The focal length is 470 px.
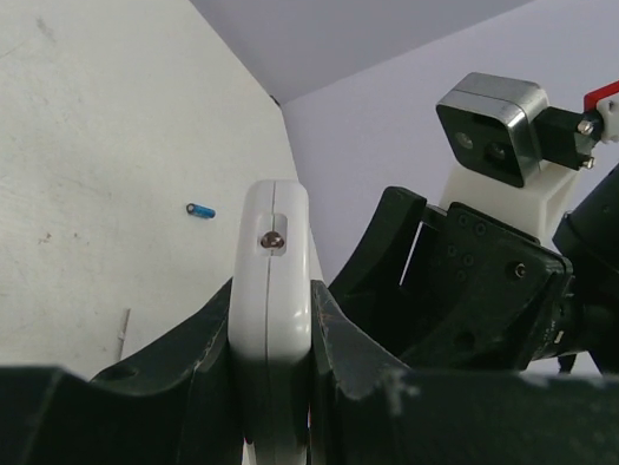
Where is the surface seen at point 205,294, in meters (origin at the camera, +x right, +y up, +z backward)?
(-0.101, -0.060, -0.449)

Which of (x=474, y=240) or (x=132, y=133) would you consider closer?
(x=474, y=240)

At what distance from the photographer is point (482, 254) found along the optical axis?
201mm

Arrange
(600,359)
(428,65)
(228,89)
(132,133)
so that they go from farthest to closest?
1. (428,65)
2. (228,89)
3. (132,133)
4. (600,359)

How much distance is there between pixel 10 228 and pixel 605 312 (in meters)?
0.332

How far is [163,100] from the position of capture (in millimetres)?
491

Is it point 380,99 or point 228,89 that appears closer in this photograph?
point 228,89

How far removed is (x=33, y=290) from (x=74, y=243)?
0.163 ft

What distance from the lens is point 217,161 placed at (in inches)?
22.79

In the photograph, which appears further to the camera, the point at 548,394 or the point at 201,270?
the point at 201,270

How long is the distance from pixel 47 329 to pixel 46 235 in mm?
60

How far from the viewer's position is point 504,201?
0.668ft

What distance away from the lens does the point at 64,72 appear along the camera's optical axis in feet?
1.150

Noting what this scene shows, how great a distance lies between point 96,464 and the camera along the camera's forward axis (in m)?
0.037

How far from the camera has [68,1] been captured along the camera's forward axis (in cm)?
38.5

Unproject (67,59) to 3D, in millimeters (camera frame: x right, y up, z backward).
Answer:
(-192, 137, -359)

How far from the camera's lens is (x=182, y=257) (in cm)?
43.0

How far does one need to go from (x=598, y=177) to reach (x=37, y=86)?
83.2 centimetres

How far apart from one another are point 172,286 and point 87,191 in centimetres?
11.0

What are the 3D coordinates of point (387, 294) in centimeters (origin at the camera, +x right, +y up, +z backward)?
(3.8, -3.1, -23.1)

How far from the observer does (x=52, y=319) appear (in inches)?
10.63

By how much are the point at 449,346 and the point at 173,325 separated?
10.35 inches

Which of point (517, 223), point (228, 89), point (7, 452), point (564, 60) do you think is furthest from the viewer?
point (564, 60)
